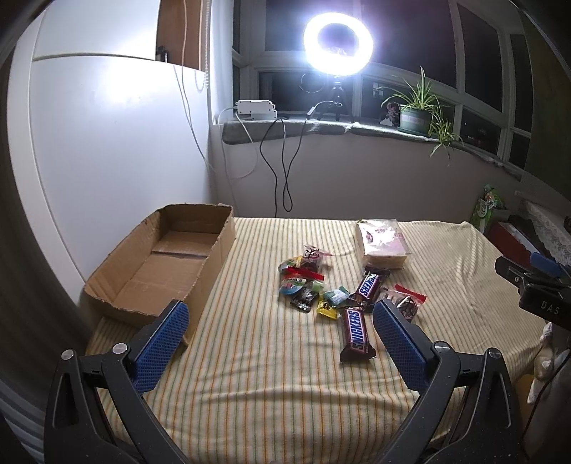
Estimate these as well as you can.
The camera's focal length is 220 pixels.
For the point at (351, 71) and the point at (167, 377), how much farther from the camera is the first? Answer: 44 centimetres
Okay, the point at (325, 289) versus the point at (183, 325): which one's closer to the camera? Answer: the point at (183, 325)
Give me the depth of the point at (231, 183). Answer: 78 centimetres
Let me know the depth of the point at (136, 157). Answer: 33 centimetres
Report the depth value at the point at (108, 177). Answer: 26 centimetres
